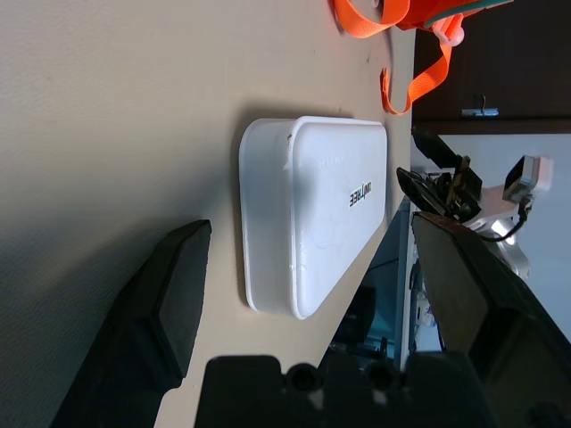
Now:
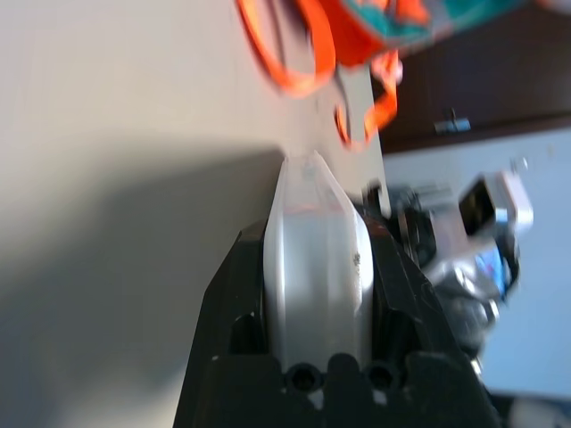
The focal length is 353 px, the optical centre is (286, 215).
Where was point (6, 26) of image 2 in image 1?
out of view
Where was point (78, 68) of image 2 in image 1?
out of view
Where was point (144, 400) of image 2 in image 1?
hidden
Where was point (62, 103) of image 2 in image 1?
out of view
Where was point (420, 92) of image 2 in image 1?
[454, 72]
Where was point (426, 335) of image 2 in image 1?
on the gripper
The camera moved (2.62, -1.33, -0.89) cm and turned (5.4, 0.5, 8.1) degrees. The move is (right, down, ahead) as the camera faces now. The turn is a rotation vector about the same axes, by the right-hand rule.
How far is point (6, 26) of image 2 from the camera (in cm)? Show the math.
In image 1: out of view, so can't triangulate
Depth ≈ 10.1 cm
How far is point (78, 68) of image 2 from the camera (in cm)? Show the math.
In image 1: out of view, so can't triangulate
Depth ≈ 12.0 cm
